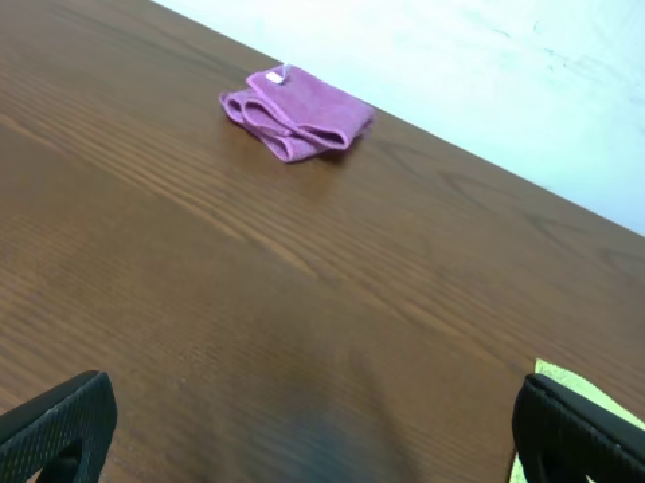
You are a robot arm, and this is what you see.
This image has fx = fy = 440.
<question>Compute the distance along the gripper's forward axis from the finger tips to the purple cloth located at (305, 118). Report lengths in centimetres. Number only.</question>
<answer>36.6</answer>
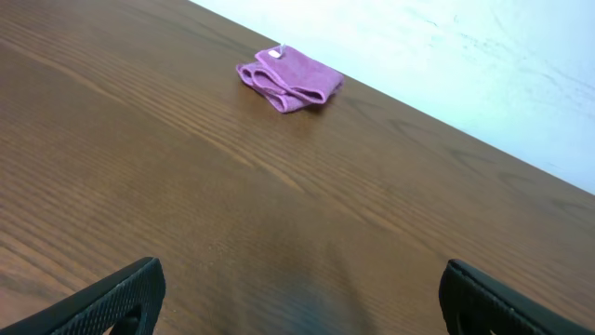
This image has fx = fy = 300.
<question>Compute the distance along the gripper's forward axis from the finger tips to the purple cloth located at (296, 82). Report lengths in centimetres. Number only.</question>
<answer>36.6</answer>
